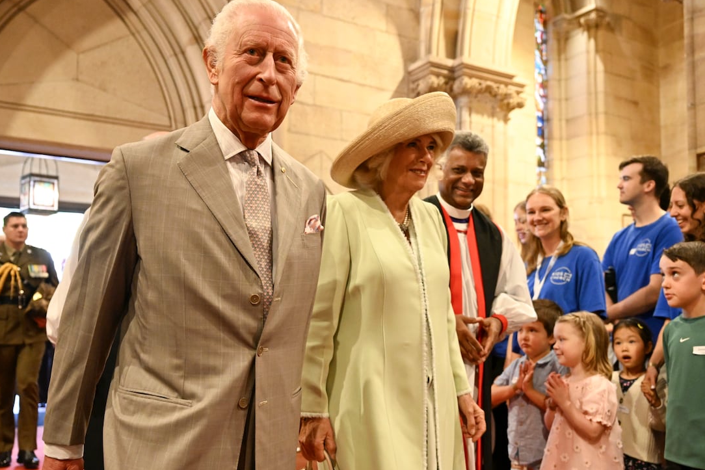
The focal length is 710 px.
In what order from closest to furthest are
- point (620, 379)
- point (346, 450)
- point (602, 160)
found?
point (346, 450), point (620, 379), point (602, 160)

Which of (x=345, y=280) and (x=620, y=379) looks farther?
(x=620, y=379)

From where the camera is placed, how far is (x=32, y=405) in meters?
5.97

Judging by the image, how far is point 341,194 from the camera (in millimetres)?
2398

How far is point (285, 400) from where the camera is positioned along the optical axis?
1718mm

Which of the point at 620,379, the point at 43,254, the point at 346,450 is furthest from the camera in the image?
the point at 43,254

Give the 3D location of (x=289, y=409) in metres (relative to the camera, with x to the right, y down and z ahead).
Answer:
(-0.15, 0.43, 1.74)

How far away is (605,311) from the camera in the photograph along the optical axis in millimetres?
3812

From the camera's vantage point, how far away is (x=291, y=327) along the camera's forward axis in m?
1.76

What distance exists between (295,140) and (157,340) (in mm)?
5743

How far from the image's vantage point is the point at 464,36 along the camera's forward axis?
7827 millimetres

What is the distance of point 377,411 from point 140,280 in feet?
2.70

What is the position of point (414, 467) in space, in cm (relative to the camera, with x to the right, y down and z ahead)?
(19, 70, 211)

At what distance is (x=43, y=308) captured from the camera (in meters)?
5.93

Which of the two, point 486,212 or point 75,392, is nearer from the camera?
point 75,392

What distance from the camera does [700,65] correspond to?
5243mm

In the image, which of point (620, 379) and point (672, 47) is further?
point (672, 47)

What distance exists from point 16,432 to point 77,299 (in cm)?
643

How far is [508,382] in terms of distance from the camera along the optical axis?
13.1ft

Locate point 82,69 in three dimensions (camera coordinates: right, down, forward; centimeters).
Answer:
(-258, -158, 703)

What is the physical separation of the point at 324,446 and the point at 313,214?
71 cm

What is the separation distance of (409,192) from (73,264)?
1075mm

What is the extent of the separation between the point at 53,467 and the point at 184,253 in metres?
0.57
